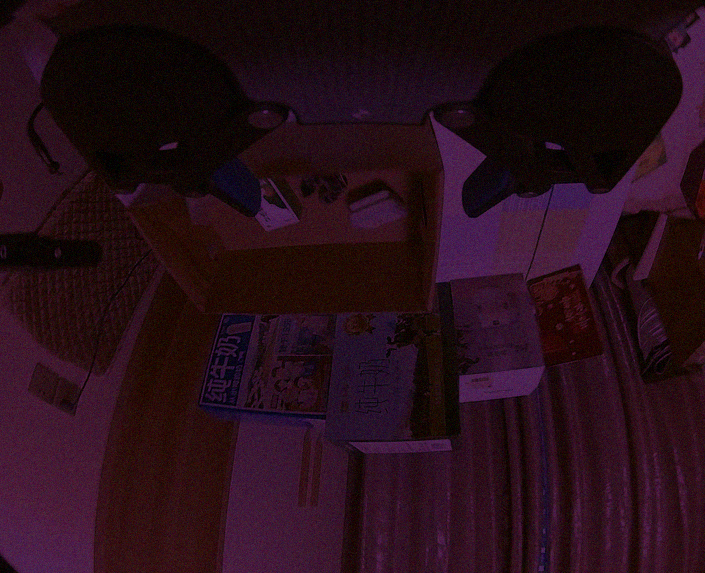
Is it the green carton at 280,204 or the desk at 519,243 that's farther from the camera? The desk.
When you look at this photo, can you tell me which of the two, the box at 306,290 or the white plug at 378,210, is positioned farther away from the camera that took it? The box.
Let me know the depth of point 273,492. 71.7 centimetres.
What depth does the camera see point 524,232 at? 45.6 centimetres.
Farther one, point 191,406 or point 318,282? Point 191,406.
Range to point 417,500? 113.9 centimetres.
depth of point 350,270 46.7 centimetres.
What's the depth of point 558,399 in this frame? 118.0 centimetres.
